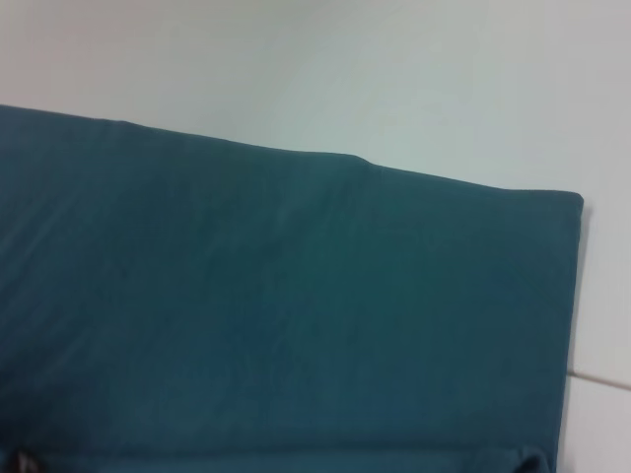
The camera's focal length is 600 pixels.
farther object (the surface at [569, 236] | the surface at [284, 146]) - The surface at [284, 146]
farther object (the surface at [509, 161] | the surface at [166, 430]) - The surface at [509, 161]
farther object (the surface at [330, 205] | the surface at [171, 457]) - The surface at [330, 205]
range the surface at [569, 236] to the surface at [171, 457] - 275 millimeters
